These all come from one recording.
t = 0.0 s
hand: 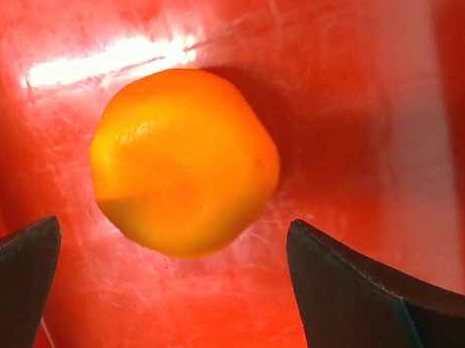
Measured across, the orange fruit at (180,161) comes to 2.7 inches.
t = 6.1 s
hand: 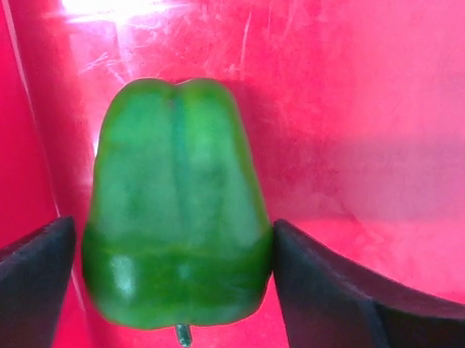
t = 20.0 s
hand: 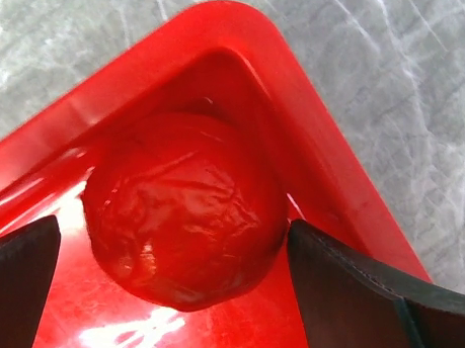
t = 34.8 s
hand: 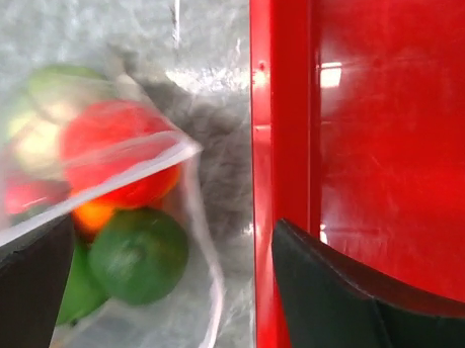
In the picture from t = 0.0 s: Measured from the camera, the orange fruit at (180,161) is 5.4 inches away.
